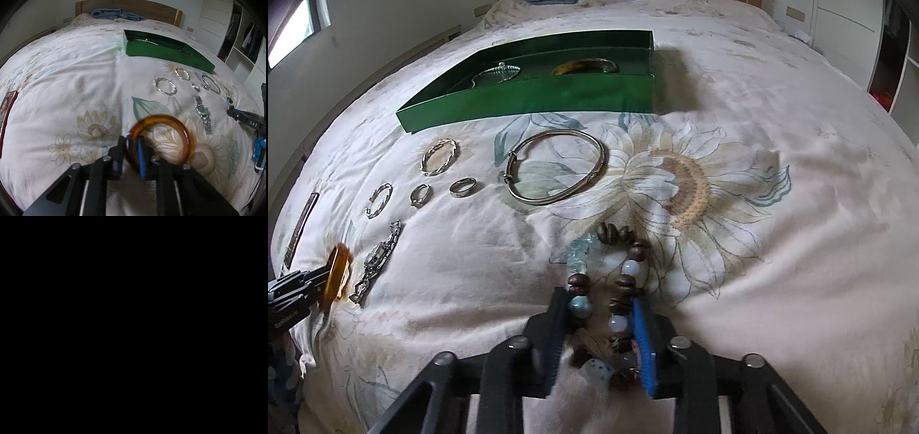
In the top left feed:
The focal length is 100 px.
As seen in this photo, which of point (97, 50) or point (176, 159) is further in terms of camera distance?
point (97, 50)

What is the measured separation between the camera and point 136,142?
0.345 ft

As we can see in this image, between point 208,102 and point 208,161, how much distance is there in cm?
11.7

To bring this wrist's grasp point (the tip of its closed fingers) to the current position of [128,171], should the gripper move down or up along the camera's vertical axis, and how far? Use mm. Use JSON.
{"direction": "down", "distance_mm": 22}

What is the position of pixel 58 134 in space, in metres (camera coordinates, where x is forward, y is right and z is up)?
(0.093, -0.084, -0.026)

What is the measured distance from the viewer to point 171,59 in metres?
0.23

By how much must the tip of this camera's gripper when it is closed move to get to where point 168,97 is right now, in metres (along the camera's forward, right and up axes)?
(0.015, 0.055, 0.057)

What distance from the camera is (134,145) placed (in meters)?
0.10

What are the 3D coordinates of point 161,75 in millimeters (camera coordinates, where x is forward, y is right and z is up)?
(176, 54, 67)

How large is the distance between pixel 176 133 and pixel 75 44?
1.271 ft

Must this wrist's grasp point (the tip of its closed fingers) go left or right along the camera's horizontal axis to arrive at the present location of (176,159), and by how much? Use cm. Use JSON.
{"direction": "right", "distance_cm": 4.9}

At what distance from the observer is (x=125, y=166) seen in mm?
89

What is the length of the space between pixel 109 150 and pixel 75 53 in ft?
0.83

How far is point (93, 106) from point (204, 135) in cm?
15.4

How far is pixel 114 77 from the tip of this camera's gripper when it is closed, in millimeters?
96

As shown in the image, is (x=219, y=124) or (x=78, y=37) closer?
(x=219, y=124)

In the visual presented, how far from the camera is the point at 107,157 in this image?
0.256 feet

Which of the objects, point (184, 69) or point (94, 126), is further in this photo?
point (184, 69)

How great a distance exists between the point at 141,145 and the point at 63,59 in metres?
0.25

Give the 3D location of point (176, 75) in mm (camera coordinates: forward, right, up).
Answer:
(185, 90, 74)

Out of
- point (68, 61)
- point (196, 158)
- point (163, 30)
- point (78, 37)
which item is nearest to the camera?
point (196, 158)

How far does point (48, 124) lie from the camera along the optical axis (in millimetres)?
96

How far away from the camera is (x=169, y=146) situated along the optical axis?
10.3 centimetres

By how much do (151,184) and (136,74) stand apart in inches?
6.32

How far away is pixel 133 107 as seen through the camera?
12.7cm

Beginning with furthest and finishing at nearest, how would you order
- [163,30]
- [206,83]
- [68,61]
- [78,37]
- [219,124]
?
[163,30]
[78,37]
[206,83]
[68,61]
[219,124]

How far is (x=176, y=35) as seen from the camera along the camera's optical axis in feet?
2.31
